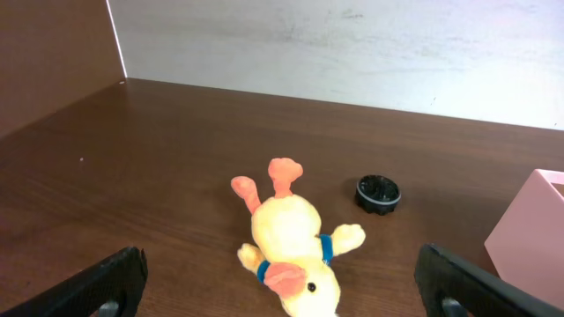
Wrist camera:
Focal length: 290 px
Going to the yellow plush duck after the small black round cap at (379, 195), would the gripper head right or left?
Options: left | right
left
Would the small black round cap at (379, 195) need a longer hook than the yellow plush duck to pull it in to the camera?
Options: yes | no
yes
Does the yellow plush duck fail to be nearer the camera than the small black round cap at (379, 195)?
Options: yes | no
no
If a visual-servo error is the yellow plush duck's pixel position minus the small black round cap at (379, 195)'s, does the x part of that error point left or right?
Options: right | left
left
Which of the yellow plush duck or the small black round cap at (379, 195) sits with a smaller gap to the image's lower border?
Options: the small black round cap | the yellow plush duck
the yellow plush duck
